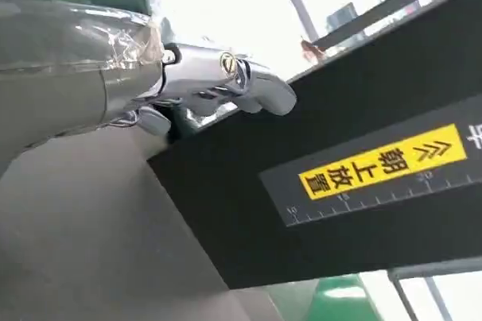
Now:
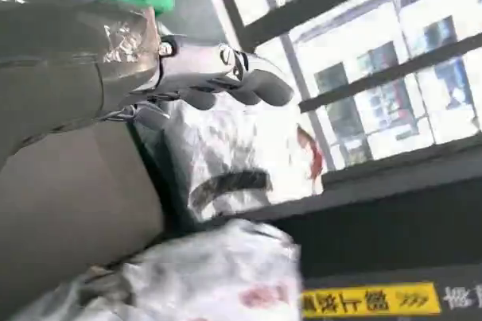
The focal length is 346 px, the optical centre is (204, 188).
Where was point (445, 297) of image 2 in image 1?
[471, 137]
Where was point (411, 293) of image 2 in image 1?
[431, 143]
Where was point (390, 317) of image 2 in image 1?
[410, 176]
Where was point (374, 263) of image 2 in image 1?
[385, 117]
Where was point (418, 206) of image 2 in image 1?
[429, 34]
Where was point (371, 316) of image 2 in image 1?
[388, 180]
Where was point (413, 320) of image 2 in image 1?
[435, 174]
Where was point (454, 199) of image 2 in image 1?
[471, 11]
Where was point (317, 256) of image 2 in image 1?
[323, 124]
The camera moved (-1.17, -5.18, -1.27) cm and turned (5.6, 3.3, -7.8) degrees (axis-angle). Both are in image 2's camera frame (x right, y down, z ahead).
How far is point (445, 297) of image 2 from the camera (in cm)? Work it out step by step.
Same point in image 1: (471, 137)
Lens distortion: small
With the camera's turn undone = (471, 137) rotated by (-5.6, -3.3, 7.8) degrees = (441, 206)
Parallax in y = 206 − 297 = -91 px
Pixels from centre = 206 − 188 = 18 px
Depth = (focal length × move down − pixels from centre × move ahead) ÷ parallax = (346 × (-5.18) − 18 × (-1.27)) ÷ (-91) = (-1792.28 − (-22.86)) ÷ (-91) = -1769.42 ÷ (-91) = 19.4 cm
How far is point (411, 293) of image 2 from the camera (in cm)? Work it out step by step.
Same point in image 1: (431, 143)
Lens distortion: small
With the camera's turn undone = (431, 143) rotated by (-5.6, -3.3, 7.8) degrees = (404, 207)
Parallax in y = 207 − 293 = -86 px
Pixels from centre = 207 − 188 = 19 px
Depth = (focal length × move down − pixels from centre × move ahead) ÷ parallax = (346 × (-5.18) − 19 × (-1.27)) ÷ (-86) = (-1792.28 − (-24.13)) ÷ (-86) = -1768.15 ÷ (-86) = 20.6 cm
